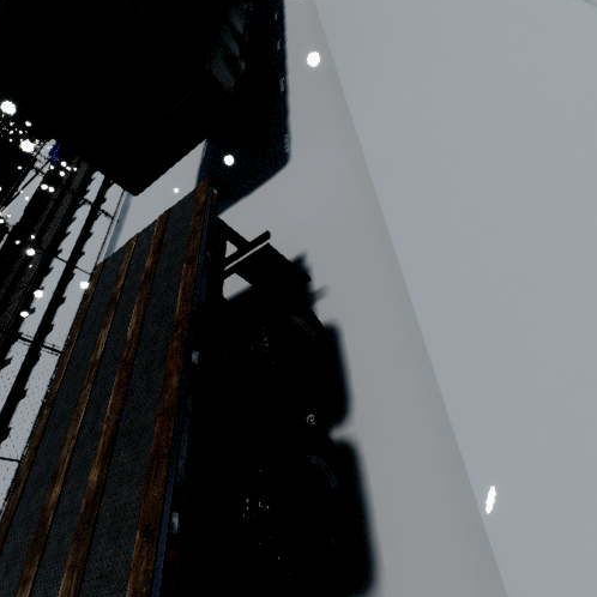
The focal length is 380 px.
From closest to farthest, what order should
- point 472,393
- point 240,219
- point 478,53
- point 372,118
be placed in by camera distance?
point 472,393 < point 478,53 < point 372,118 < point 240,219

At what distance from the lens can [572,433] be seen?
2.01 metres

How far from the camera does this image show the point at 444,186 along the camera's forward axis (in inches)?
136

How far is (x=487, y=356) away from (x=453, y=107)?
280cm

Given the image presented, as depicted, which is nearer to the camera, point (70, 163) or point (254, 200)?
point (254, 200)

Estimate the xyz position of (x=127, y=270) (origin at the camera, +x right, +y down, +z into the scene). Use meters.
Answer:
(-1.81, -0.31, 4.26)

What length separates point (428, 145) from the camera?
151 inches

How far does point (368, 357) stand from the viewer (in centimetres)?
368

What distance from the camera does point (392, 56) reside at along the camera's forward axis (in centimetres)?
521

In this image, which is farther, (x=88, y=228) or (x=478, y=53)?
(x=88, y=228)

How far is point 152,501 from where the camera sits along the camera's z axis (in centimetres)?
220

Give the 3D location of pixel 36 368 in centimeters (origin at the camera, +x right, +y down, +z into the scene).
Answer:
(-522, 140, 815)

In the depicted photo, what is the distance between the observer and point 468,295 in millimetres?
2775

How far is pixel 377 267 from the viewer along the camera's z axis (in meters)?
4.15

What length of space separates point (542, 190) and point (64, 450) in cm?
421

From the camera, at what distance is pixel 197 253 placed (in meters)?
3.38

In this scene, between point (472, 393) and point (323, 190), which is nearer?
point (472, 393)

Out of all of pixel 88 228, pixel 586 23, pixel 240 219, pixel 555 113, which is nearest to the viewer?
pixel 555 113

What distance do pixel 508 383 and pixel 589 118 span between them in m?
2.22

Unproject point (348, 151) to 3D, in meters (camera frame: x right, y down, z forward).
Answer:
(0.76, -2.19, 5.63)

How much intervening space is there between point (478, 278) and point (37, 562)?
11.7 ft

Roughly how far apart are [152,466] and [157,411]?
37cm

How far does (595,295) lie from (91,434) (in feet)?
11.9
